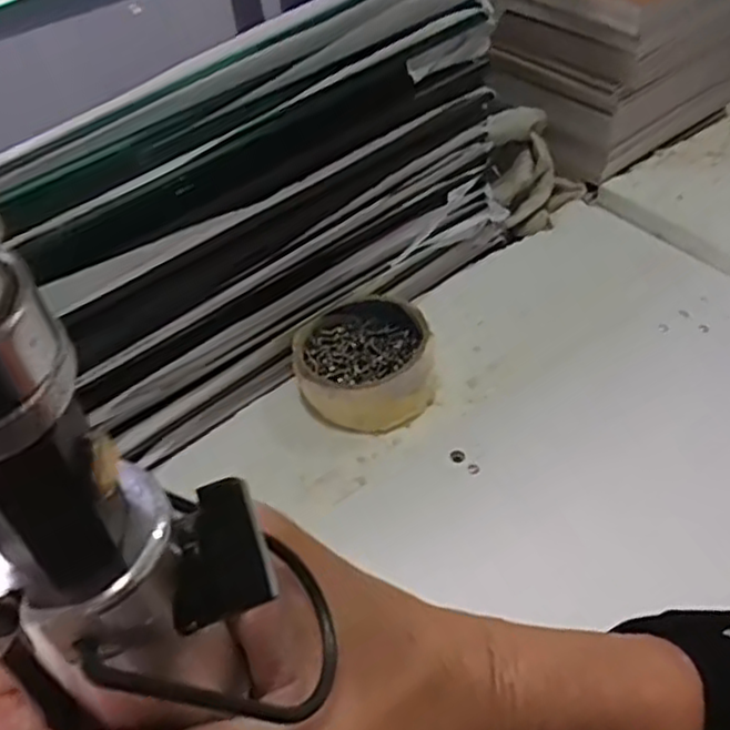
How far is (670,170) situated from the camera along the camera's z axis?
0.649 m

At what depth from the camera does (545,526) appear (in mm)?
414

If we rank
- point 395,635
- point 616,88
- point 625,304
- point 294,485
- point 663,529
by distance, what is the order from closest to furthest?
point 395,635 → point 663,529 → point 294,485 → point 625,304 → point 616,88

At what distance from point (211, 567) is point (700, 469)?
35.7 centimetres

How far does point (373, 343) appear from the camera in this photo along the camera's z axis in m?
0.499

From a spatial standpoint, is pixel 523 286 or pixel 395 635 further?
pixel 523 286

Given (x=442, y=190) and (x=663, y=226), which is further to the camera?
(x=663, y=226)

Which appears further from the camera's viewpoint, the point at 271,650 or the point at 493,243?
the point at 493,243

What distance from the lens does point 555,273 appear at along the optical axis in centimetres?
56.2

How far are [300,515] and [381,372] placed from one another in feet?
0.341

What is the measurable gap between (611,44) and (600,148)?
8.0 cm

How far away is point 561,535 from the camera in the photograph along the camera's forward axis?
0.407 meters

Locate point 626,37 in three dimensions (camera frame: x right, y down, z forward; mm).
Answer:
(188, -236, 560)

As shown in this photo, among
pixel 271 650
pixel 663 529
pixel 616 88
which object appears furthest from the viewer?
pixel 616 88

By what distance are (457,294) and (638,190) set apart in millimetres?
201

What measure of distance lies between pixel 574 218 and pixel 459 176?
129 millimetres

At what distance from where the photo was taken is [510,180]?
595mm

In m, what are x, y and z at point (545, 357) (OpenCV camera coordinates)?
(0.117, -0.005, 0.504)

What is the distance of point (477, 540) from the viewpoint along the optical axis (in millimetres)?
416

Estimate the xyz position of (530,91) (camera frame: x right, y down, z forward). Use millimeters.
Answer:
(139, -229, 652)

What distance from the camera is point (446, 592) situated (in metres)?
0.396

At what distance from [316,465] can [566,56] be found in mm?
382

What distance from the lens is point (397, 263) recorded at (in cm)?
51.3
